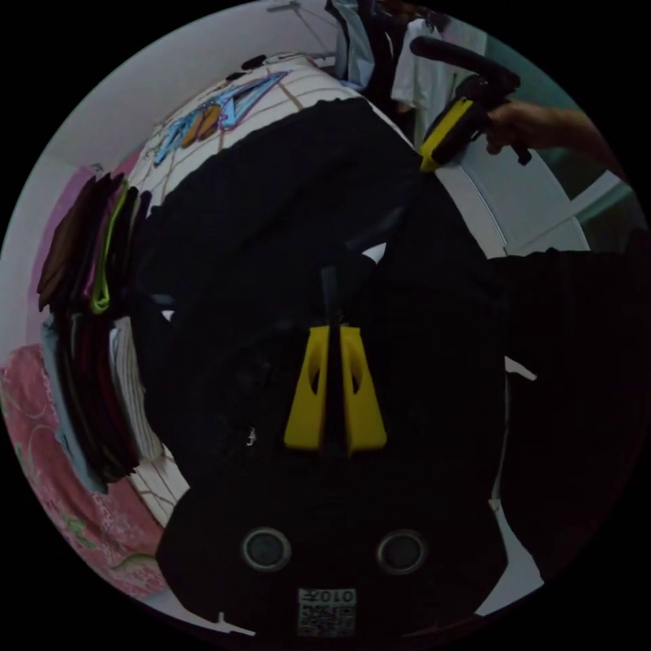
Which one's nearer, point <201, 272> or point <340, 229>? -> Point <340, 229>
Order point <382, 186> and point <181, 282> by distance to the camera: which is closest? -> Point <382, 186>
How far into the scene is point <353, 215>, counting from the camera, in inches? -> 9.2 in
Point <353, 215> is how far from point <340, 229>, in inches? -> 1.1 in
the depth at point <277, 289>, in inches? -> 9.6 in
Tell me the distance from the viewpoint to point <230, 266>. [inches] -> 10.1 in
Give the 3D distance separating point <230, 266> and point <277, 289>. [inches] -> 3.6 in
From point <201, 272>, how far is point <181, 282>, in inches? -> 2.2 in
